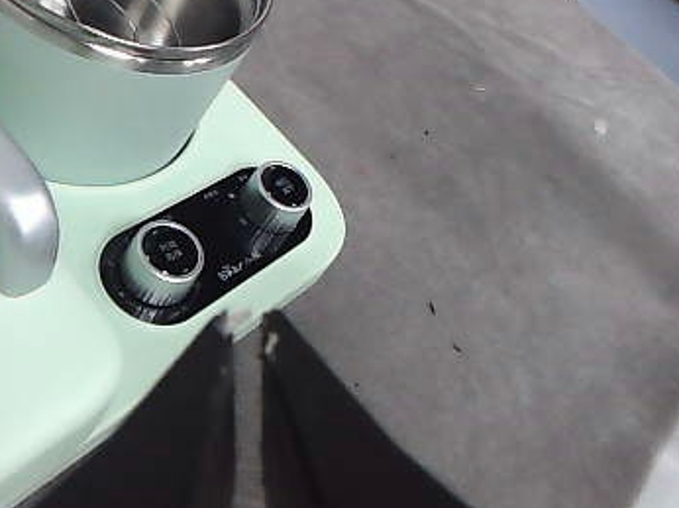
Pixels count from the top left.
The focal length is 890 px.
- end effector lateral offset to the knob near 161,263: 3.8 centimetres left.
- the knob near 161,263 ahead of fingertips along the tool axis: 23.3 centimetres.
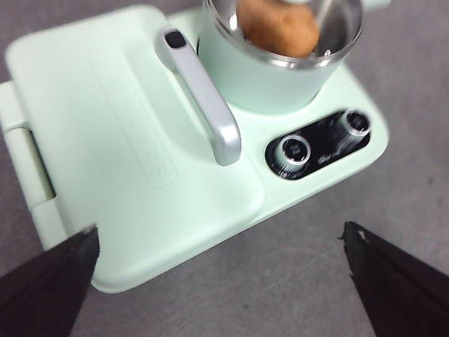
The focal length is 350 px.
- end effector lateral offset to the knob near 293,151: 7.0 centimetres right.
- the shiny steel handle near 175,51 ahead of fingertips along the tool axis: 22.6 centimetres.
